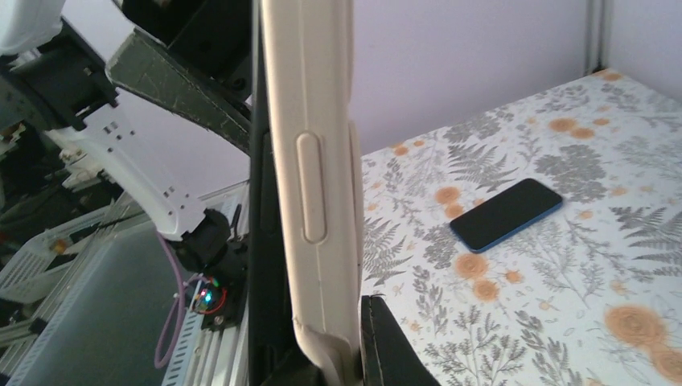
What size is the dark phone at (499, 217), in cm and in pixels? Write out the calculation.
True size ≈ 14.5 cm
Opposite edges: (462, 239), (549, 189)
Size in pixels = √((549 - 462)² + (239 - 189)²) = 100 px
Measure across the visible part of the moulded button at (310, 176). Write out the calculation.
True size ≈ 1.8 cm
Opposite edges: (307, 132), (316, 242)
Size in pixels = √((316 - 307)² + (242 - 132)²) = 110 px
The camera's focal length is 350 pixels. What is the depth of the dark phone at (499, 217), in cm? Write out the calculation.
Depth = focal length × true size / size in pixels = 350 × 14.5 / 100 = 50.8 cm
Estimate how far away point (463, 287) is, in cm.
43.9
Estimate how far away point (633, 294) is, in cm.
36.0
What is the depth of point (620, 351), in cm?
33.0
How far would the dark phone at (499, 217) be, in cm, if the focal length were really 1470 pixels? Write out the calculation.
Depth = focal length × true size / size in pixels = 1470 × 14.5 / 100 = 213.2 cm
